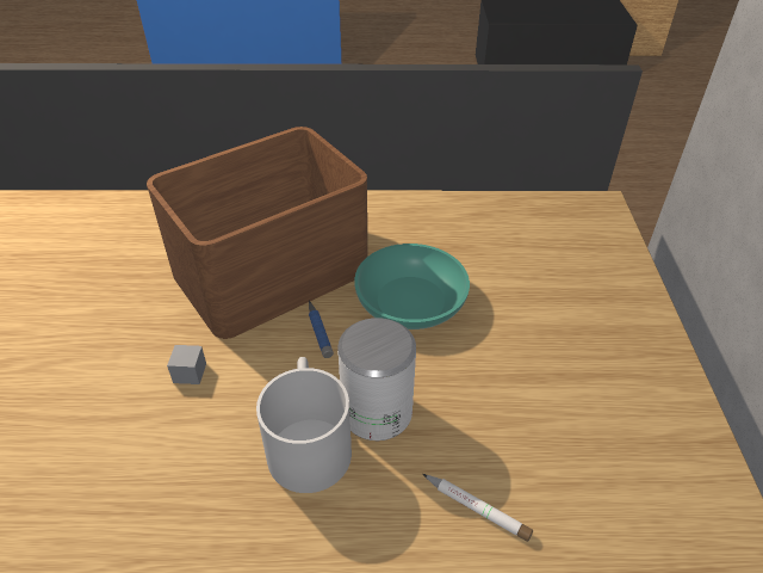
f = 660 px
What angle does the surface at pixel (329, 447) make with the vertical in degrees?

About 0 deg

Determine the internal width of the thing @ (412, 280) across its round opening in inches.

About 5.1 in

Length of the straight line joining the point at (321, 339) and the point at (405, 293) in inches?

About 5.2 in

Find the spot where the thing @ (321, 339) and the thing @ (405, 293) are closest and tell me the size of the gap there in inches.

About 2.0 in

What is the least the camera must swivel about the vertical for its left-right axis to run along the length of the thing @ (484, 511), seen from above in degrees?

About 33 deg

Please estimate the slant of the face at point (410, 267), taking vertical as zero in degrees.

About 51 deg

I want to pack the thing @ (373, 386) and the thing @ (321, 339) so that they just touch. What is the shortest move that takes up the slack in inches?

About 2.1 in

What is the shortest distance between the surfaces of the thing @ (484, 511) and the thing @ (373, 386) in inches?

About 2.0 in

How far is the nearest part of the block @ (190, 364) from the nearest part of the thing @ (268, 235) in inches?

About 1.5 in

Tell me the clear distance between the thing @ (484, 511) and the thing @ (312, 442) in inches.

About 2.8 in

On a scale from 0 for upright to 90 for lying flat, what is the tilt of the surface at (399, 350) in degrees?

About 90 deg

